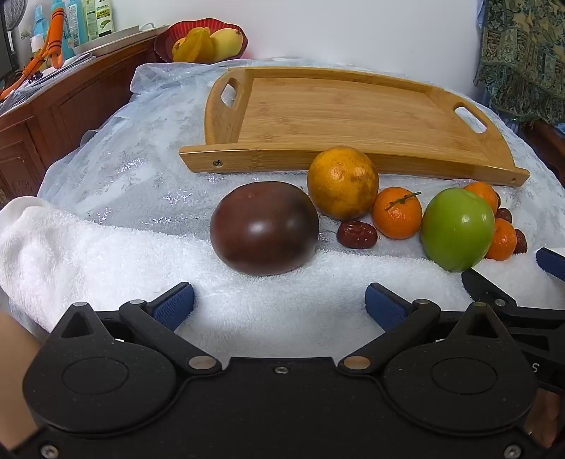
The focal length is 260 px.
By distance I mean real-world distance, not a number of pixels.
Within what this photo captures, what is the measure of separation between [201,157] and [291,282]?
0.13 meters

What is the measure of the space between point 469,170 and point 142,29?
0.84m

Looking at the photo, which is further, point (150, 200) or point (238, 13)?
point (238, 13)

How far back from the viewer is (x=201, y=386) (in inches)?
1.99

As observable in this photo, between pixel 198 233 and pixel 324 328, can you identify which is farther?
pixel 198 233

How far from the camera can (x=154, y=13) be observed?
518 mm

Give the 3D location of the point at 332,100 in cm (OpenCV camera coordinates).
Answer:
(6.8, -16.2, 31.9)

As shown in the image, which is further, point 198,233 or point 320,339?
point 198,233

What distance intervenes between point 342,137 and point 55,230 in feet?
0.92

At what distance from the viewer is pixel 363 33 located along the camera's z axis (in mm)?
570

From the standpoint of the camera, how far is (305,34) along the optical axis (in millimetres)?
591

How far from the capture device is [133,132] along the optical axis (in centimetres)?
29.5

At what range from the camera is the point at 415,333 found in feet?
0.23

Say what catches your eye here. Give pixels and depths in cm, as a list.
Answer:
- white towel [106,254]: 15.9 cm
- dark purple fruit [264,228]: 13.8 cm

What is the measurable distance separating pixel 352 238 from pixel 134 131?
0.31 metres

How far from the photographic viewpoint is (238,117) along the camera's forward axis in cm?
26.7

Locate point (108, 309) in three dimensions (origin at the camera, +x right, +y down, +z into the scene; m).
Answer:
(-0.107, 0.054, 0.131)

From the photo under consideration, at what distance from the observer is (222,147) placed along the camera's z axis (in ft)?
0.67
